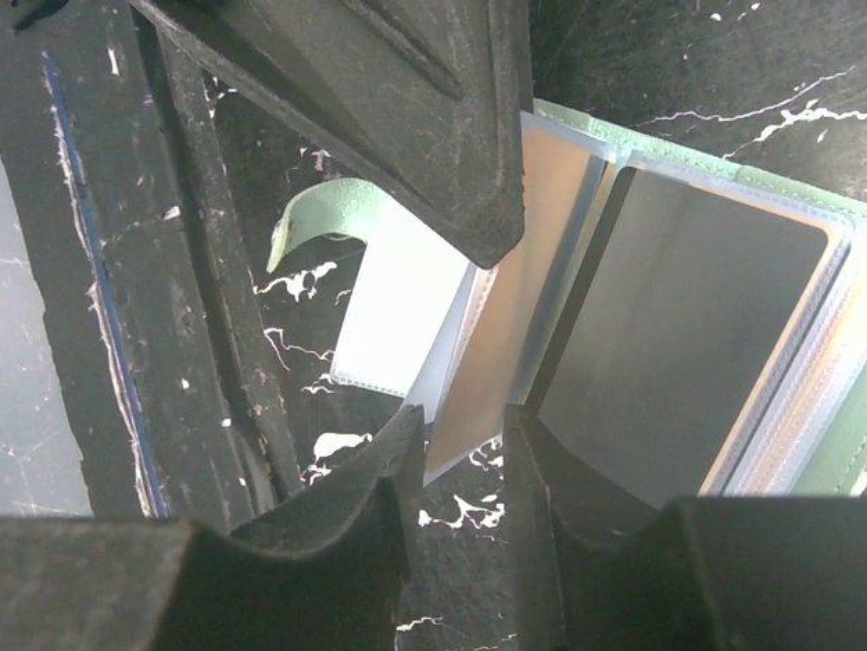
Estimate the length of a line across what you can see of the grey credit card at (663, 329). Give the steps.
Real size ~ 5.5 cm
Opposite edges: (572, 291), (775, 377)
Size in pixels = sqrt((775 - 572)**2 + (377 - 291)**2) = 220 px
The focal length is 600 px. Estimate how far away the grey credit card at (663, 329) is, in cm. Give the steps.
Distance from the camera = focal length * real size / size in pixels = 600 * 5.5 / 220 = 15.0 cm
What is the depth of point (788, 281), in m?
0.132
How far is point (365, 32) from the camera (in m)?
0.107
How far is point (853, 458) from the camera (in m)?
0.153
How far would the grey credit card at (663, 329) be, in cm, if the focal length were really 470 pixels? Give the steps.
Distance from the camera = focal length * real size / size in pixels = 470 * 5.5 / 220 = 11.8 cm
